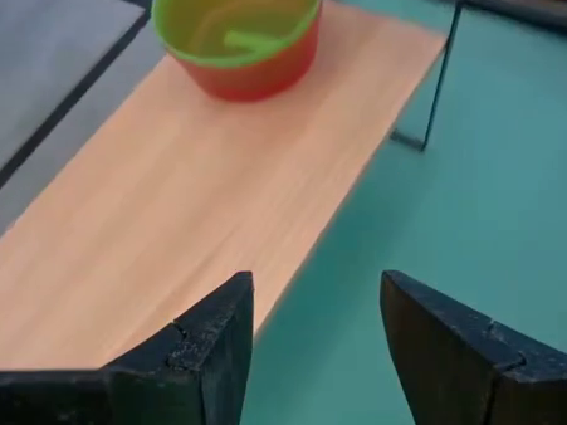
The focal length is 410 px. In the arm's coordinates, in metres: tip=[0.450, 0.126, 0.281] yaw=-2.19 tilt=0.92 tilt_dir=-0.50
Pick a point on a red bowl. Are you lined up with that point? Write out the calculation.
Red bowl: pixel (250, 74)
Where the gripper would land, going straight down: (344, 414)
Gap right in the picture ≈ -0.040 m
Gap up in the picture ≈ 0.178 m
Picture right, in the arm's axes = (cos(yaw), sin(yaw)) = (cos(-2.19), sin(-2.19)) = (-0.580, -0.814)
Picture up, in the arm's axes = (-sin(yaw), cos(yaw)) = (0.814, -0.580)
Move = gap right * picture right + gap up * picture up = -0.040 * (-0.580, -0.814) + 0.178 * (0.814, -0.580) = (0.168, -0.071) m
Target = tip + move = (0.450, 0.126) + (0.168, -0.071) = (0.618, 0.055) m
Length of the move = sqrt(0.168^2 + (-0.071)^2) = 0.182 m
Lined up (within 0.02 m)? 0.182 >= 0.02, so no
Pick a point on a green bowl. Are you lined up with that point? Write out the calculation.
Green bowl: pixel (236, 19)
Where the gripper would land, going straight down: (344, 414)
Gap right in the picture ≈ -0.056 m
Gap up in the picture ≈ 0.258 m
Picture right, in the arm's axes = (cos(yaw), sin(yaw)) = (cos(-2.19), sin(-2.19)) = (-0.580, -0.814)
Picture up, in the arm's axes = (-sin(yaw), cos(yaw)) = (0.814, -0.580)
Move = gap right * picture right + gap up * picture up = -0.056 * (-0.580, -0.814) + 0.258 * (0.814, -0.580) = (0.242, -0.104) m
Target = tip + move = (0.450, 0.126) + (0.242, -0.104) = (0.692, 0.022) m
Length of the move = sqrt(0.242^2 + (-0.104)^2) = 0.263 m
Lined up (within 0.02 m)? 0.263 >= 0.02, so no
